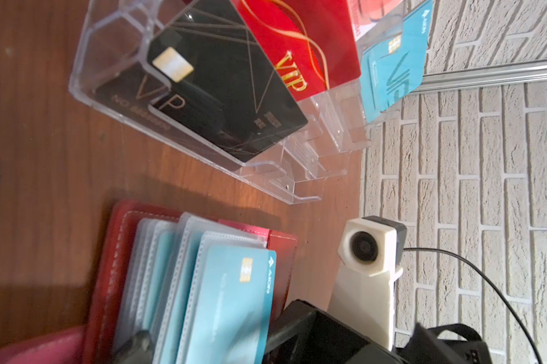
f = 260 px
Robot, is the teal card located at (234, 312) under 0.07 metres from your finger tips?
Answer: yes
